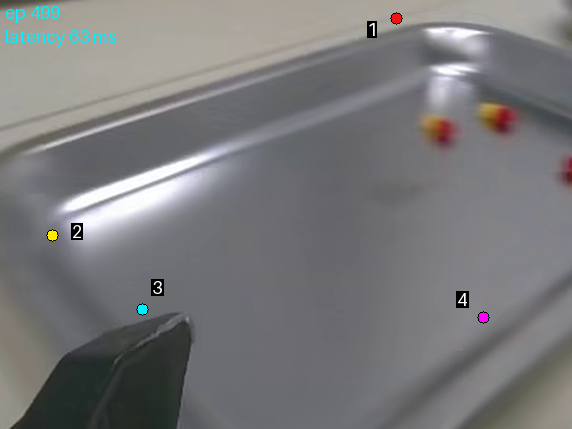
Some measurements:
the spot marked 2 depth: 254 millimetres
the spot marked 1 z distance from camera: 471 millimetres
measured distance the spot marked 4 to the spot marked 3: 113 millimetres
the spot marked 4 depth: 205 millimetres
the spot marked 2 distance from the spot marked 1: 313 millimetres
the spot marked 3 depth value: 218 millimetres
